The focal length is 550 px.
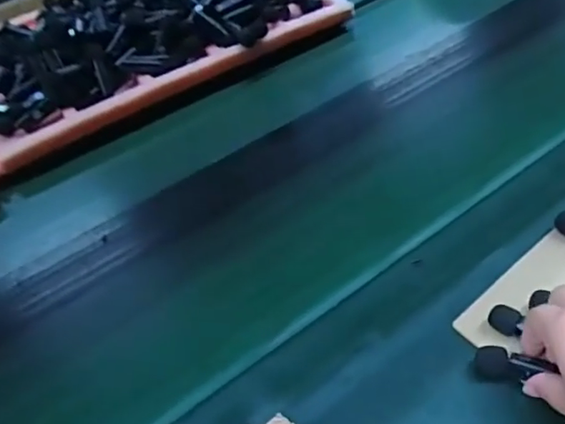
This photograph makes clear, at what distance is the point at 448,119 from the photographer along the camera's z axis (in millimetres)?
596

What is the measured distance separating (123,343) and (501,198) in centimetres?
34.2

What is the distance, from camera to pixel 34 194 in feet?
2.13

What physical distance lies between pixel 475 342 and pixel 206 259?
240 mm

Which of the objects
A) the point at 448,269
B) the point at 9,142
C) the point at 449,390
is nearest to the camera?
the point at 449,390

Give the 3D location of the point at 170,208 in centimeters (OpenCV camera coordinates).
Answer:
(-10.8, -0.2, 55.9)

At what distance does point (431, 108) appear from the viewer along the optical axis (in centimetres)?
62.0

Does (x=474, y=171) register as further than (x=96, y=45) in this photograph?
No

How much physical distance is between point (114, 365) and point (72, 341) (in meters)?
0.04

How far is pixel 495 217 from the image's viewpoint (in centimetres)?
47.2

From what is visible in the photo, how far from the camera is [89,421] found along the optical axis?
15.46 inches

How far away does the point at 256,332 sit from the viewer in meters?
0.43

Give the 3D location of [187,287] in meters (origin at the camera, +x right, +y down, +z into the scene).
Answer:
(-0.079, 0.064, 0.470)

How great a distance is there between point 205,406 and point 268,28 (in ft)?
1.62

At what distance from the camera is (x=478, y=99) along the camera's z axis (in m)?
0.62

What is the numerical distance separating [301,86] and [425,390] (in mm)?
507

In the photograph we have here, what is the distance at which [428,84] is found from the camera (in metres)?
0.65

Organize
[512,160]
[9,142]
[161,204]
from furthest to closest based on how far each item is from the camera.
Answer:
[9,142] → [161,204] → [512,160]

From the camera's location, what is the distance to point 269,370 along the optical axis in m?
0.40

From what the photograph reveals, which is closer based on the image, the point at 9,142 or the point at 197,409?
the point at 197,409

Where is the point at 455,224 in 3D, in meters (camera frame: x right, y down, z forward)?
(0.153, 0.011, 0.475)

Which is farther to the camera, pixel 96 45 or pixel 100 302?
pixel 96 45

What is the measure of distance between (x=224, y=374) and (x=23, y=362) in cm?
15.7
